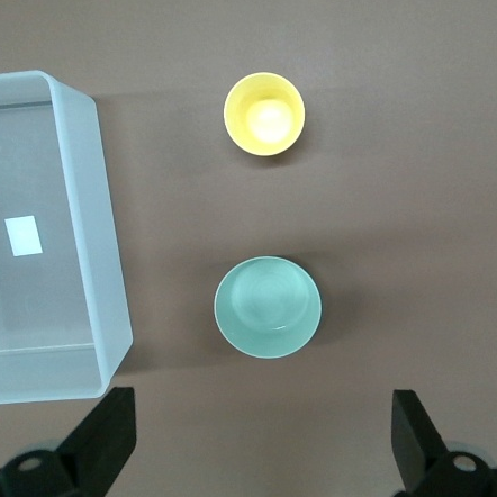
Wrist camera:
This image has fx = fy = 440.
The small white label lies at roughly 19.4 inches from the camera.
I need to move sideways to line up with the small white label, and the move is 11.7 inches left.
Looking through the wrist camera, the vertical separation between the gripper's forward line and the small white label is 1.1 inches up.
